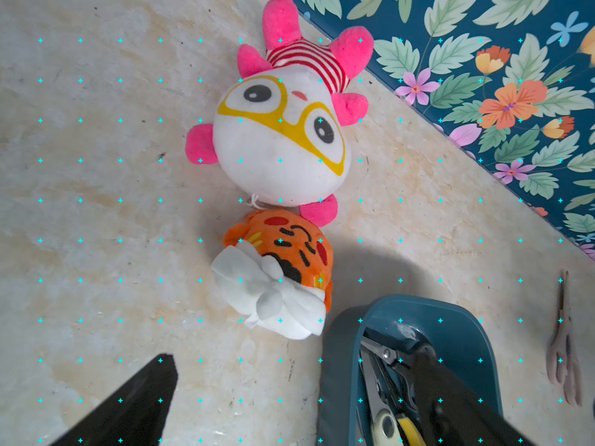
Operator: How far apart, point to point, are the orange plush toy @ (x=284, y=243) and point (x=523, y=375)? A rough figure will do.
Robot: 410 millimetres
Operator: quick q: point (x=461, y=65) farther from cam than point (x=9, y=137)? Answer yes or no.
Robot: yes
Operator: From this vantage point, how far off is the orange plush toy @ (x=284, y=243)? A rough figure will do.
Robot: 188 millimetres
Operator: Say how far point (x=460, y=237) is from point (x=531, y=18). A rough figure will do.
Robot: 258 millimetres
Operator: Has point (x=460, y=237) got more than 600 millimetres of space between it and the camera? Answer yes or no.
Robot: no
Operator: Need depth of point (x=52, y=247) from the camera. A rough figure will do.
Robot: 177 millimetres
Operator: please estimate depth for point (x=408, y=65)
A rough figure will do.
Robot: 376 millimetres
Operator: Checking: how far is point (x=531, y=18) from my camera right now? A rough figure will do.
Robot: 294 millimetres
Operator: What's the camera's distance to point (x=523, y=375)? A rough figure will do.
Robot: 349 millimetres
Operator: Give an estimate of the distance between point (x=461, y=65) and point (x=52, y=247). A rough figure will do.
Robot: 495 millimetres
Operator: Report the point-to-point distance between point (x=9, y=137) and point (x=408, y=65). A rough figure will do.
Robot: 454 millimetres
